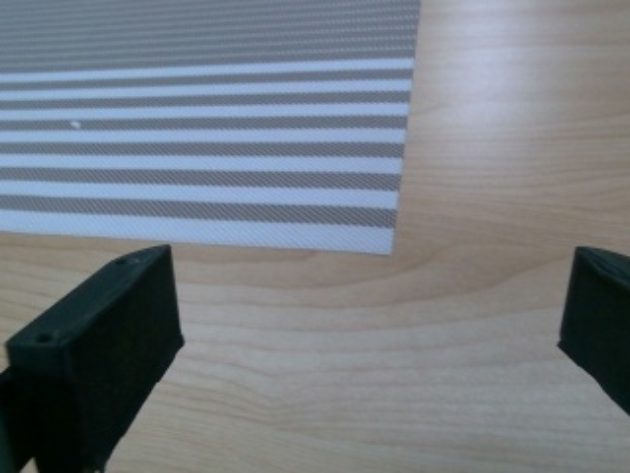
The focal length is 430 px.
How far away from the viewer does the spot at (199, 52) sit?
31.9 cm

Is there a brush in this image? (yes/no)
No

